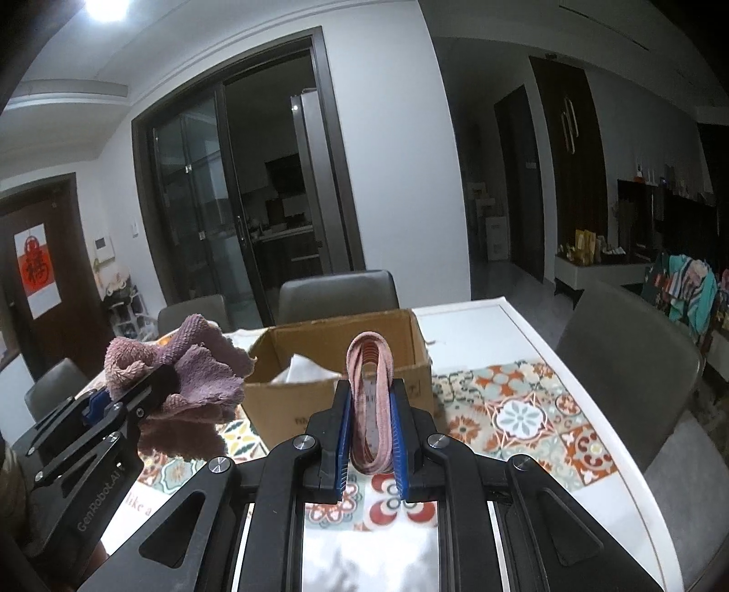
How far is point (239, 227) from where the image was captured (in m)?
1.592

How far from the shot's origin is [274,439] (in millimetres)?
332

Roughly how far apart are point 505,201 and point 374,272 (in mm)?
3195

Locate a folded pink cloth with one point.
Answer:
(371,387)

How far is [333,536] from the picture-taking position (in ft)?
0.801

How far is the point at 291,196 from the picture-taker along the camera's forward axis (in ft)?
11.659

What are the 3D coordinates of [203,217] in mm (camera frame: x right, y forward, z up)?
(-1130, 1611, 657)

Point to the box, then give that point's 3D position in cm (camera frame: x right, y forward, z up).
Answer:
(295, 405), at (-8.3, 30.3, -10.6)

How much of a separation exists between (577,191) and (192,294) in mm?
3379

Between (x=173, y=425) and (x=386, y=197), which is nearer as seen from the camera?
(x=173, y=425)

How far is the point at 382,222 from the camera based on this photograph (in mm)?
1451

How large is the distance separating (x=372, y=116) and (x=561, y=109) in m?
1.855

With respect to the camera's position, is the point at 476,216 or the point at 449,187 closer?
the point at 449,187

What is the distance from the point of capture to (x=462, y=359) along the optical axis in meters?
0.519

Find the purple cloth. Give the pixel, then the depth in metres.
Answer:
(182,374), 0.136 metres

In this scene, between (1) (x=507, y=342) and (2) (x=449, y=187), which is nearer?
(1) (x=507, y=342)

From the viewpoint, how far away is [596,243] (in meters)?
1.748

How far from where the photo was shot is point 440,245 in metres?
1.478

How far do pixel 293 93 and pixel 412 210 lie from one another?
2382 millimetres

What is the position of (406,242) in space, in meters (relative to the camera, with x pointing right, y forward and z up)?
(0.207, 1.489, 0.384)
